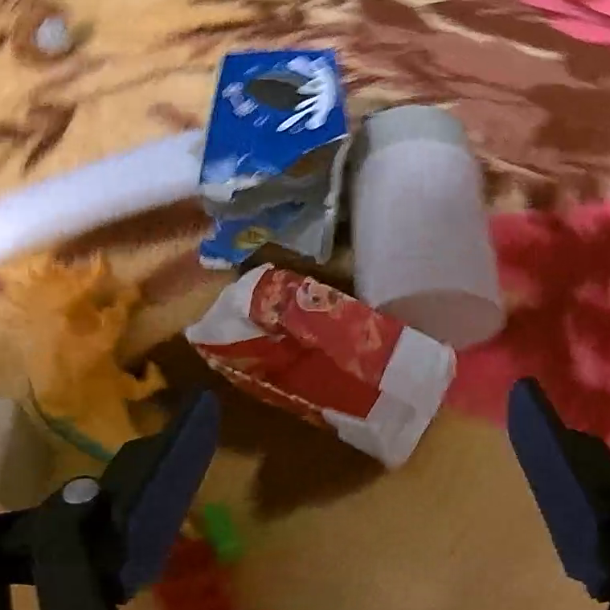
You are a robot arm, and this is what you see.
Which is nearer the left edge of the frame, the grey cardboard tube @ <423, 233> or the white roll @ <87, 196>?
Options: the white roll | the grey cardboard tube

the white roll

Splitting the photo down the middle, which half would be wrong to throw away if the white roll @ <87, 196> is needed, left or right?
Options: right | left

left

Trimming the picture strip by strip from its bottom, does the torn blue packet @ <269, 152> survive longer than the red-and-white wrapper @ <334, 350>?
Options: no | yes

yes

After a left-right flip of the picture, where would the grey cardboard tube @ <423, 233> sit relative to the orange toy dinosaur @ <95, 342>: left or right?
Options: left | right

left

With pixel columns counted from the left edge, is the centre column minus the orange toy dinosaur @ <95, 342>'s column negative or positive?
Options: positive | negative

positive

